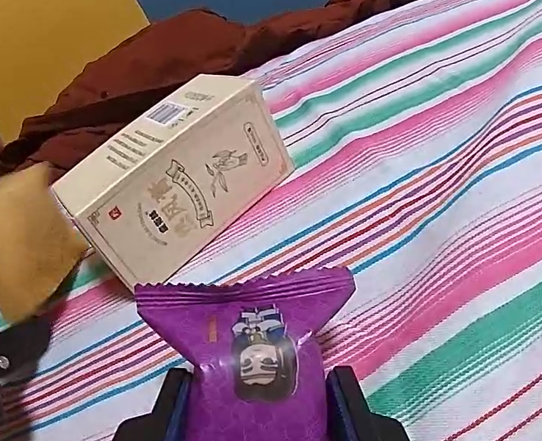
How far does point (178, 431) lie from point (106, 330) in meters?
0.107

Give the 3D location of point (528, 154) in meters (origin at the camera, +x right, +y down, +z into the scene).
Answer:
(0.101, -0.028, 0.157)

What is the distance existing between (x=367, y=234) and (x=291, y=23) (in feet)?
1.142

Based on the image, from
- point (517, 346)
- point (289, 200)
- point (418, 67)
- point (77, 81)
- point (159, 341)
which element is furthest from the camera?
point (77, 81)

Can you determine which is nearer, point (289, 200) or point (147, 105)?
point (289, 200)

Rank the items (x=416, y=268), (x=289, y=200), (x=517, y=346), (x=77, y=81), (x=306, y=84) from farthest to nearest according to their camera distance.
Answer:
(x=77, y=81)
(x=306, y=84)
(x=289, y=200)
(x=416, y=268)
(x=517, y=346)

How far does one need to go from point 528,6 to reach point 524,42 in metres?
0.074

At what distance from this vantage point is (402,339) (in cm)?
12.5

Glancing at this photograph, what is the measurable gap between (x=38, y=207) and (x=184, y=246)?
0.241ft

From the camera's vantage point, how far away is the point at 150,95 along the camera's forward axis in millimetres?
412

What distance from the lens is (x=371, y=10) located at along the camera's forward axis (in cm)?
47.4

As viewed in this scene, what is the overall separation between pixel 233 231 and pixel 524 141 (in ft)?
0.429

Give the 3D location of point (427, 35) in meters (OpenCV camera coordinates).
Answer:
(0.105, -0.126, 0.275)

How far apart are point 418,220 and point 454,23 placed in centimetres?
19.8

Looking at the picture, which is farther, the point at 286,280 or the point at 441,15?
the point at 441,15

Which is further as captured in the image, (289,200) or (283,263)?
(289,200)

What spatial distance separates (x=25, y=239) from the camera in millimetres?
185

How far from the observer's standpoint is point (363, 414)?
90 millimetres

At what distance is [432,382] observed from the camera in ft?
0.363

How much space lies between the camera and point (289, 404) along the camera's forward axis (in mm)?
96

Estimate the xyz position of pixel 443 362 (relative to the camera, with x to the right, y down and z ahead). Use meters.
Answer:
(0.048, 0.038, 0.113)

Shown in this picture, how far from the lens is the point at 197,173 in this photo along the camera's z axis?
0.184m

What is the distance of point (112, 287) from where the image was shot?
0.660 feet
